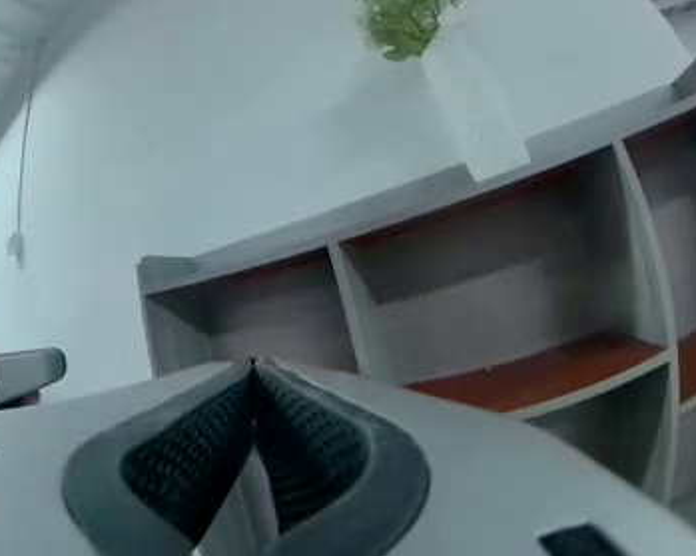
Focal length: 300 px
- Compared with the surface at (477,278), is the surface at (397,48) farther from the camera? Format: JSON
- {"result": false}
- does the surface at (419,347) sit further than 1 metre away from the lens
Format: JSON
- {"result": false}
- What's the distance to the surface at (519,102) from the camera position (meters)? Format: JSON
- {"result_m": 0.377}
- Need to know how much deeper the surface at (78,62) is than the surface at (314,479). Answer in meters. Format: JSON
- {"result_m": 0.558}
